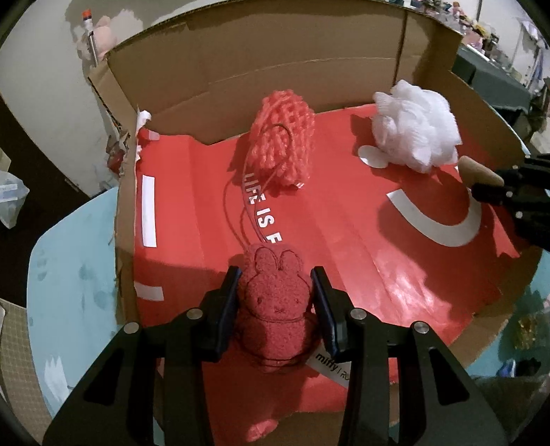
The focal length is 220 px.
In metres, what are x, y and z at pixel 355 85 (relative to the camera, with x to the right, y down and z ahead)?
(0.089, -0.151, 0.192)

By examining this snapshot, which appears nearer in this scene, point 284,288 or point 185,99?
point 284,288

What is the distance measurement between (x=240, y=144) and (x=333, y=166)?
9.3 centimetres

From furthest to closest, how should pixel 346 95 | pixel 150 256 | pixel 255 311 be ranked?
pixel 346 95 > pixel 150 256 > pixel 255 311

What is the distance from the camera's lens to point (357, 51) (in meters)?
0.153

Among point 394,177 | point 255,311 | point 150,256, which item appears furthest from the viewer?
point 394,177

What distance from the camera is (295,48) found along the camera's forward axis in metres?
0.142

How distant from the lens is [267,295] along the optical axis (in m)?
0.093

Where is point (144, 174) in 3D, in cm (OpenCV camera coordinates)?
(-10.0, -3.6, 14.2)

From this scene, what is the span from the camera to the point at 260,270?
10.2cm

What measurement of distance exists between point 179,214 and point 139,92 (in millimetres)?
111

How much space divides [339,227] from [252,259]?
0.260 feet

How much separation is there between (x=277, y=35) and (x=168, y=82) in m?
0.097

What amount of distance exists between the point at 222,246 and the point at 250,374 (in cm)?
9.2

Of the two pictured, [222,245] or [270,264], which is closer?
[270,264]

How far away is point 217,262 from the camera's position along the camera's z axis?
0.144 m

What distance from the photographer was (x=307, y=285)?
10.0 cm

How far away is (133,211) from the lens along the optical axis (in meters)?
0.112

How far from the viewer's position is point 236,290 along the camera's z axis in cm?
10.0

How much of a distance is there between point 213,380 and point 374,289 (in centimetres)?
12.3

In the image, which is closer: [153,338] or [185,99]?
[153,338]

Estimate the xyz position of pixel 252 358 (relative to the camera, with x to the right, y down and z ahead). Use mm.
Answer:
(-10, 61, 84)

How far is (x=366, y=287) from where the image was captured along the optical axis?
0.452ft
